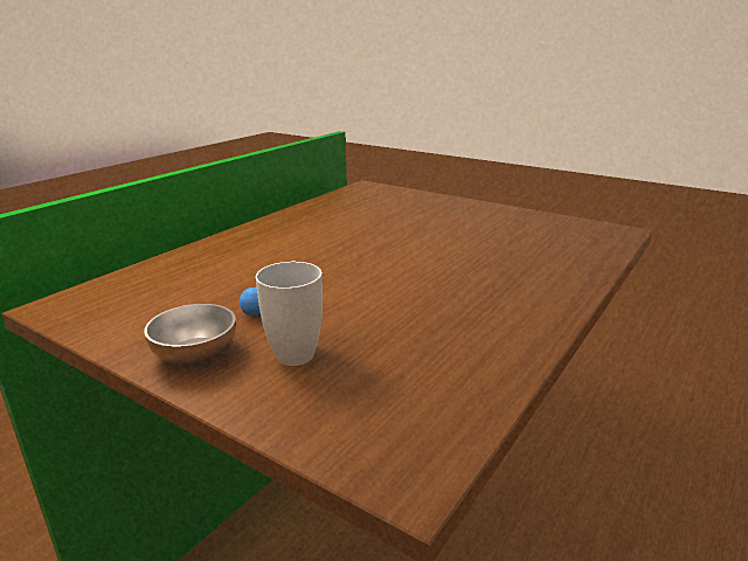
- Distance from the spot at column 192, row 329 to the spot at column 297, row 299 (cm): 19.9
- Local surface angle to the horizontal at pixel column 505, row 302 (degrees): 0
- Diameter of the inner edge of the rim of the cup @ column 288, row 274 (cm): 7.6
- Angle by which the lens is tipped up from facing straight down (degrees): 65
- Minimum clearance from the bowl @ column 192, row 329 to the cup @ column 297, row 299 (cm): 3.9
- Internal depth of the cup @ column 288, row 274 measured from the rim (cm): 11.3
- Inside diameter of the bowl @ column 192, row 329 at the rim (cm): 10.5
